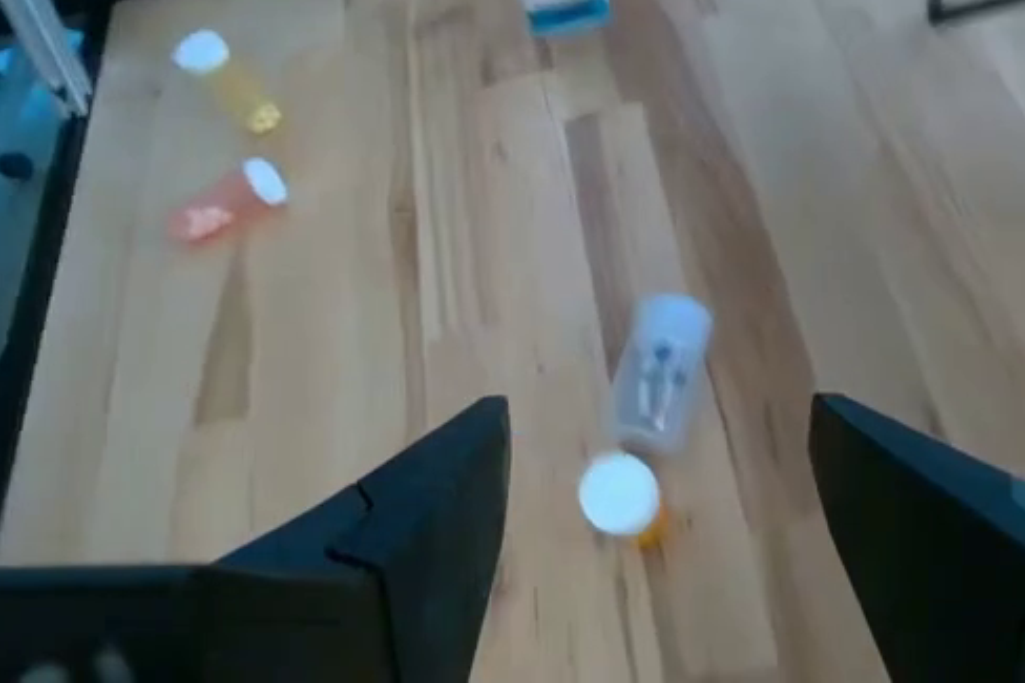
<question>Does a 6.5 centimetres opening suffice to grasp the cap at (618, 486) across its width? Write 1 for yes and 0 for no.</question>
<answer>1</answer>
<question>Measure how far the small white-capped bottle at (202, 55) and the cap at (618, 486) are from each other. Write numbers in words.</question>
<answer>thirty-three centimetres</answer>
